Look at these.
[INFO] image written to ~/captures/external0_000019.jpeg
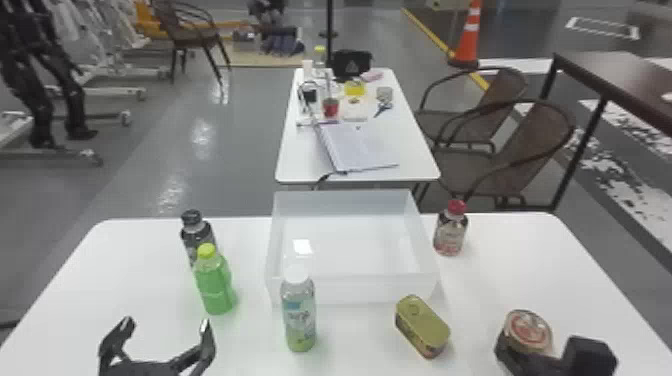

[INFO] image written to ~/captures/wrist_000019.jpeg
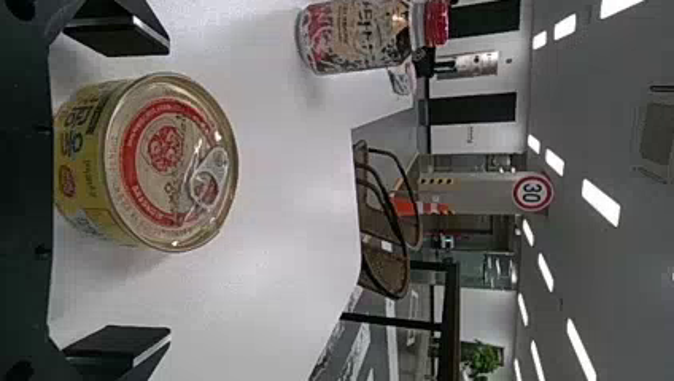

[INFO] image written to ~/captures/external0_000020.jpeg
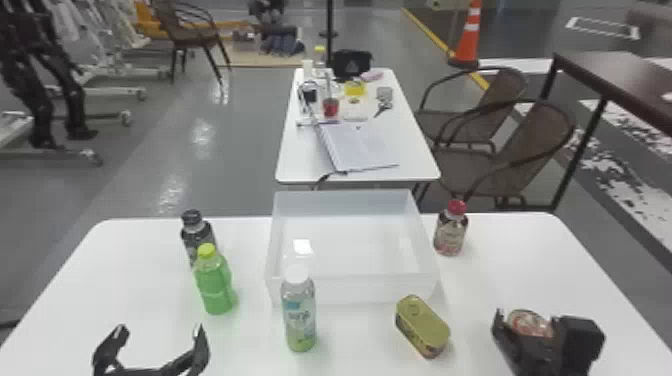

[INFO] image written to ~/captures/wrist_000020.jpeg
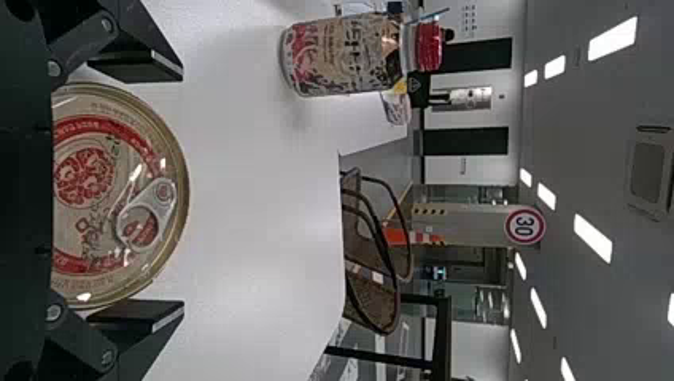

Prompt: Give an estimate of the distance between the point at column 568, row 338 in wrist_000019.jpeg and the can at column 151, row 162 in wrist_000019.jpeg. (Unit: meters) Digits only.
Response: 6.20

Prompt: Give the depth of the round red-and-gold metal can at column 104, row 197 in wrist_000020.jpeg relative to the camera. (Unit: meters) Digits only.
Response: 0.12

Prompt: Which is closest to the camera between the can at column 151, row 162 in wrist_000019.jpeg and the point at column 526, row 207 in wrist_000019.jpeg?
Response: can at column 151, row 162 in wrist_000019.jpeg

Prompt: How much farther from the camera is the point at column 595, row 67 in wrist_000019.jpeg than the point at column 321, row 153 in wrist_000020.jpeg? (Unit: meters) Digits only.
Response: 3.81

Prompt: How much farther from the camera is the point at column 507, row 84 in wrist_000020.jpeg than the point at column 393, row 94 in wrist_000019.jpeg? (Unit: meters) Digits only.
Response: 6.48

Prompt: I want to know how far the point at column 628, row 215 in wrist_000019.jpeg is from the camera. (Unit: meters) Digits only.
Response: 3.44

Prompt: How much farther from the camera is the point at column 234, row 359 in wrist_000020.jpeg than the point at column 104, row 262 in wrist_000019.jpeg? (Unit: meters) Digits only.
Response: 0.09

